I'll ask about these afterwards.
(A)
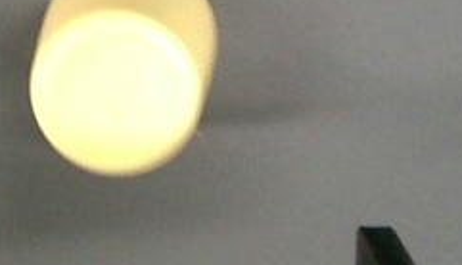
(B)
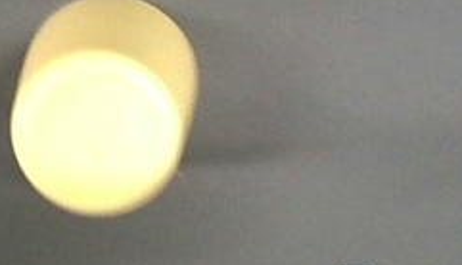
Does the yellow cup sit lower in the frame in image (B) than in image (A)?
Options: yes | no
yes
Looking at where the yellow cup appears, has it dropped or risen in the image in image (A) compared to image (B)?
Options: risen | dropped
risen
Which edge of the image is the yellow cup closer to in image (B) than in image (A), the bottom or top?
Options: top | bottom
bottom
